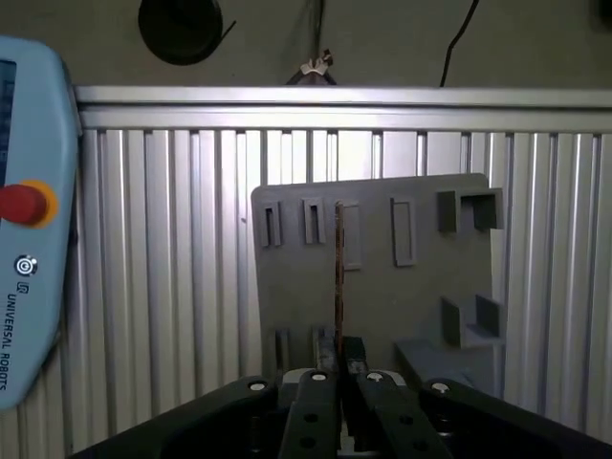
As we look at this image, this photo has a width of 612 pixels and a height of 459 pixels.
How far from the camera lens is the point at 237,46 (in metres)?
1.12

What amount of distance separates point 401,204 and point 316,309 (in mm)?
116

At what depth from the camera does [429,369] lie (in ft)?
0.95

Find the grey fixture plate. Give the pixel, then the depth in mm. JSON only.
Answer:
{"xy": [382, 316], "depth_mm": 331}

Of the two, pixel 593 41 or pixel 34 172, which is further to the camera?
pixel 593 41

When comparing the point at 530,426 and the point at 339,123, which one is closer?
the point at 530,426

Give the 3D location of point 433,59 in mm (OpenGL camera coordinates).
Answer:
(387, 530, -1144)

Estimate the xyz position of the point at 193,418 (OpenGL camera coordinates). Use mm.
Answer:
(-27, -45, -91)

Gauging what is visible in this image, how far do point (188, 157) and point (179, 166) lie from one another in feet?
0.04

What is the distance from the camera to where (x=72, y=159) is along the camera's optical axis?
0.961 ft

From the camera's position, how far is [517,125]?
332 millimetres

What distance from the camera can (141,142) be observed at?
1.057 feet

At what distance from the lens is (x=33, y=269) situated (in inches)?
11.59

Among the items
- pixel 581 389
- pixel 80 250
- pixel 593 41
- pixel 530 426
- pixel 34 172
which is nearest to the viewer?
pixel 530 426

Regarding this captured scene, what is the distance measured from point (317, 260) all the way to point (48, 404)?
27.5 centimetres

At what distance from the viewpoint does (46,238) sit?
11.55 inches

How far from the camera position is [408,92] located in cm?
32.5

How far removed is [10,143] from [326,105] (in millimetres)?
251
